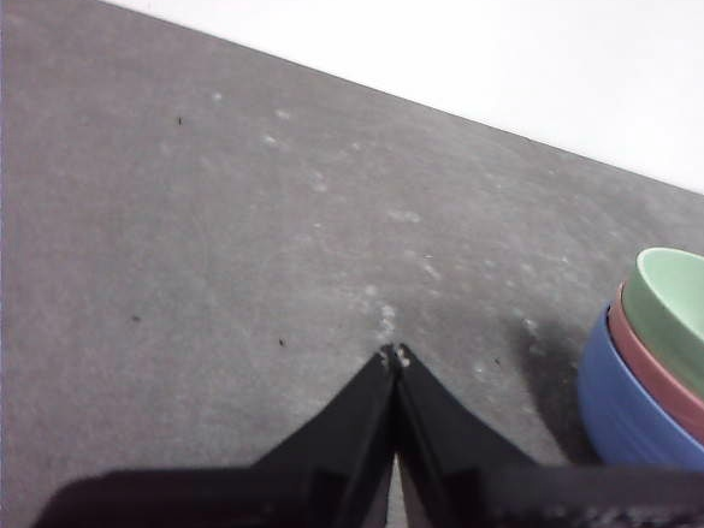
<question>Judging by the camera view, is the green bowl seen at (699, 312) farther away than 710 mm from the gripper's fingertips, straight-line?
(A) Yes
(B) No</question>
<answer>B</answer>
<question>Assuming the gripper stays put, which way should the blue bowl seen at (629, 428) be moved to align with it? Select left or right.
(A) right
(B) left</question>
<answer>B</answer>
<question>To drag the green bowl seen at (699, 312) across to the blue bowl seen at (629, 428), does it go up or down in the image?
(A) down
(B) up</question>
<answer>A</answer>
